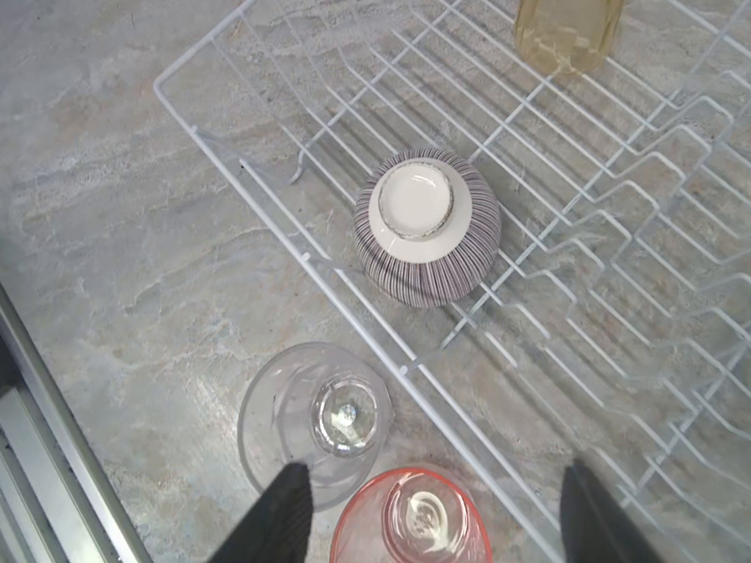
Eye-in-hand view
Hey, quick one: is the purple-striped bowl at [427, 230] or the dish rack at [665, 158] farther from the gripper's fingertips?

the dish rack

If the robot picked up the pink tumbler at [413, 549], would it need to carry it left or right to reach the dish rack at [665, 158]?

right

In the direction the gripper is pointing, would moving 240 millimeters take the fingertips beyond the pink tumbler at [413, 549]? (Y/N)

Y

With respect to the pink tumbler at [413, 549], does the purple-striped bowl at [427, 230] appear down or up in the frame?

up

